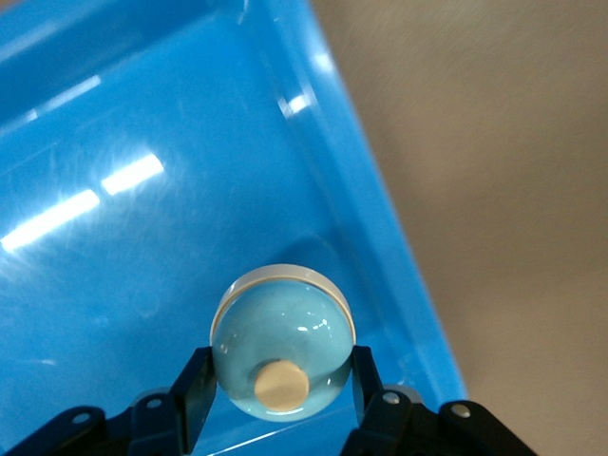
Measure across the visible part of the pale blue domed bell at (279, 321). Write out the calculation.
Real span ≈ 6.1 cm
Edges: (270, 265), (297, 420)
Span in pixels = sqrt((297 - 270)^2 + (420 - 265)^2) = 157 px
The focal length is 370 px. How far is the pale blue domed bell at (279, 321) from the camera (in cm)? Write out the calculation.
Distance = focal length * real span / span in pixels = 370 * 6.1 / 157 = 14.4 cm
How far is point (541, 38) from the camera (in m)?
0.17
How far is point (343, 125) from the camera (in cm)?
14.6
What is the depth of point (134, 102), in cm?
17.1
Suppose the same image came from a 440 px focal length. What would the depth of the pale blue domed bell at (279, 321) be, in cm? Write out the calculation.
Distance = focal length * real span / span in pixels = 440 * 6.1 / 157 = 17.1 cm
